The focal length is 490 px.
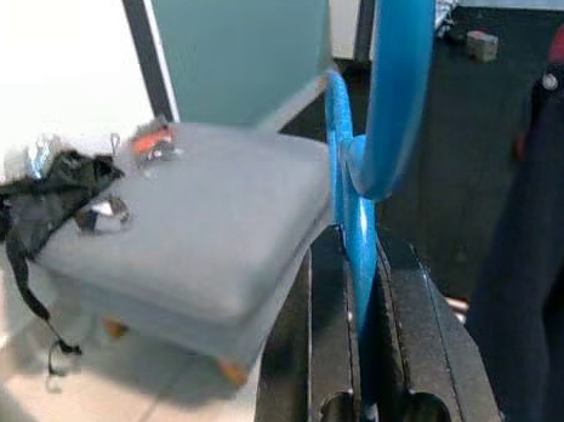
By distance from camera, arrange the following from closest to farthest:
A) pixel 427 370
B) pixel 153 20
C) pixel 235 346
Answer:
1. pixel 427 370
2. pixel 235 346
3. pixel 153 20

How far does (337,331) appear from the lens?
0.236ft

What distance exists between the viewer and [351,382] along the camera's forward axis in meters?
0.066

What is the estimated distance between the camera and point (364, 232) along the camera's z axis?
0.084 meters

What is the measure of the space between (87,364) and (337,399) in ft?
3.971

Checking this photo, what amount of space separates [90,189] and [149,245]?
0.669ft

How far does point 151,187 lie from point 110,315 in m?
0.262

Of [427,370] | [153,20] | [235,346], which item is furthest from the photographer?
[153,20]

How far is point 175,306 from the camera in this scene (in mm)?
843

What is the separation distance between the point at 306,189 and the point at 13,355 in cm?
74.4

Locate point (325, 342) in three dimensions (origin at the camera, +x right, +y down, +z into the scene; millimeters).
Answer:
(6, 18, 70)

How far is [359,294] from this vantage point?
0.081m

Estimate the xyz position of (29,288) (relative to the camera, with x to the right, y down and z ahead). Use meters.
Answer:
(-0.490, 0.148, 1.005)

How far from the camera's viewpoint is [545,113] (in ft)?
1.103

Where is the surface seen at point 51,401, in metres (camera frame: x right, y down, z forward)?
(-0.475, 0.393, 1.083)

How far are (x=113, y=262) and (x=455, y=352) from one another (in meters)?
0.868

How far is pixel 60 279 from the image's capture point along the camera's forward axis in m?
0.919

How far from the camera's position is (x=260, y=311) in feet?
2.968

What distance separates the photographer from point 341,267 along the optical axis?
82 millimetres

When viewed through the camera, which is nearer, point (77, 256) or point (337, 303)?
point (337, 303)

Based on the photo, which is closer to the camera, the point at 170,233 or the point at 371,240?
the point at 371,240

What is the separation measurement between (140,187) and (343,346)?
39.90 inches

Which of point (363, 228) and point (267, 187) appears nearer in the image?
point (363, 228)
